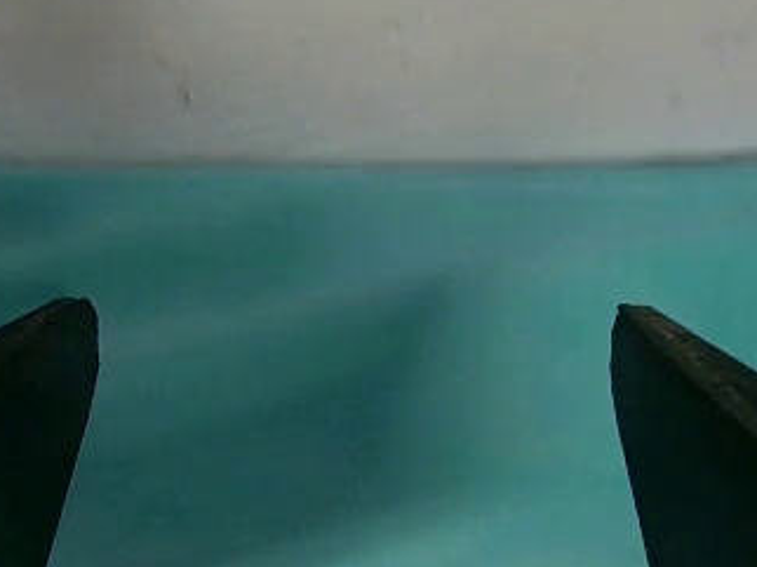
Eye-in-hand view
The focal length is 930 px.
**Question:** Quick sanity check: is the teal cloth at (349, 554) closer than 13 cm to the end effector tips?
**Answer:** Yes

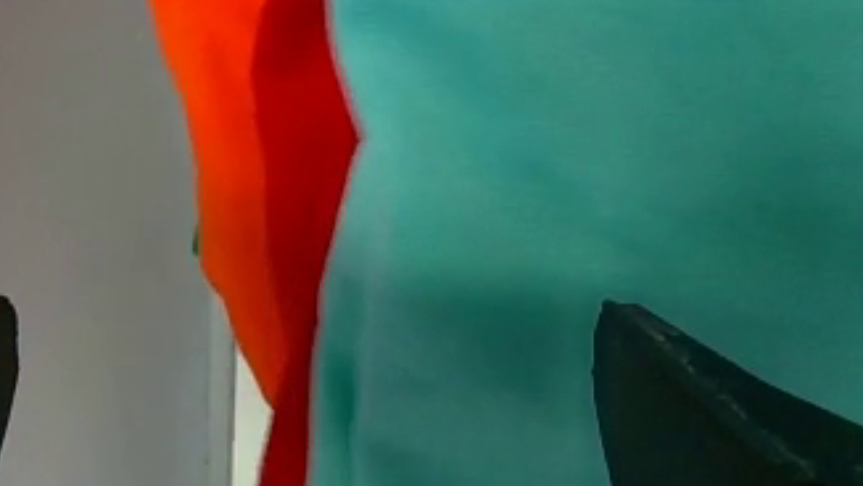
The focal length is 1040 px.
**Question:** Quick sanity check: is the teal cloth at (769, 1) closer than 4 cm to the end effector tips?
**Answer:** No

